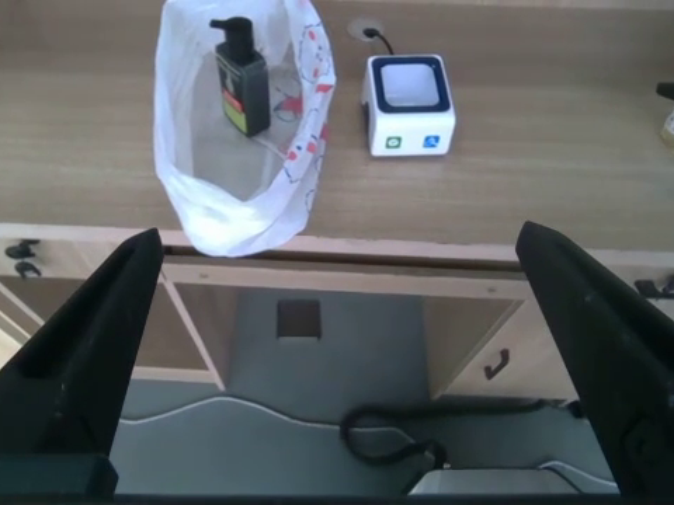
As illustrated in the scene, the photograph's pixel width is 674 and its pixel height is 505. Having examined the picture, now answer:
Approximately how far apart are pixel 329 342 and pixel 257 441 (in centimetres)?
29.4

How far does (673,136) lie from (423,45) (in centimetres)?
34.0

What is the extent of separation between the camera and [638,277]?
1.959 feet

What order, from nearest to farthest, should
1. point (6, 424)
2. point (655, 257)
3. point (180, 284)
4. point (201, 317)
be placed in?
1. point (6, 424)
2. point (655, 257)
3. point (180, 284)
4. point (201, 317)

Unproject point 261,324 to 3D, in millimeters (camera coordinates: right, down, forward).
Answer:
(-199, 190, 1196)

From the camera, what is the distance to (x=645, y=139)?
62.6 cm

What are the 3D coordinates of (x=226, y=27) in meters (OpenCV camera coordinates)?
(-0.115, -0.232, 0.476)

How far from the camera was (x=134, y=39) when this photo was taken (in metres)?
0.67

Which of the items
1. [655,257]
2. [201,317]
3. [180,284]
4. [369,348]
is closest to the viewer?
[655,257]

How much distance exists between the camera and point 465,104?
633mm

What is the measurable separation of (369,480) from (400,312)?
1.396 feet

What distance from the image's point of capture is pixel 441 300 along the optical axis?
1075mm

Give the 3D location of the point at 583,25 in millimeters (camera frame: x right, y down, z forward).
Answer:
(374, -347, 758)

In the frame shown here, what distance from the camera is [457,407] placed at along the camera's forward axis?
1.12 metres

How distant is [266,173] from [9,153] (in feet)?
1.04

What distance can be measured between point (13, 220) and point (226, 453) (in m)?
0.73

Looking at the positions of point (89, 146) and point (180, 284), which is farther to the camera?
point (180, 284)

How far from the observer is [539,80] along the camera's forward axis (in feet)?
2.21

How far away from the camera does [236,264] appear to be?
578 millimetres

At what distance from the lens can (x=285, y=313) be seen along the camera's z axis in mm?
1204

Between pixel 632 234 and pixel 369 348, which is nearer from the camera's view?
pixel 632 234

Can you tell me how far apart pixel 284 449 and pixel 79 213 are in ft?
2.44

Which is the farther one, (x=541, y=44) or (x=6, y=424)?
(x=541, y=44)
